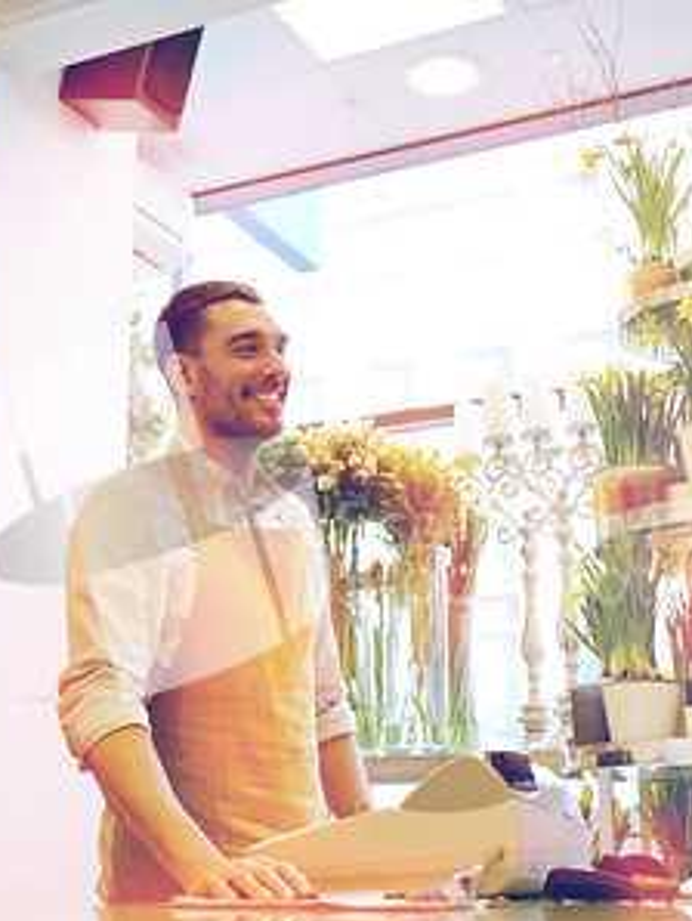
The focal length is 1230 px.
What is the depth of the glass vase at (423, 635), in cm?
239.8
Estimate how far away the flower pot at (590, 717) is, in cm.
153.2
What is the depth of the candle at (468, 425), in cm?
298.4
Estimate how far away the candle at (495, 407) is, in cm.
270.7
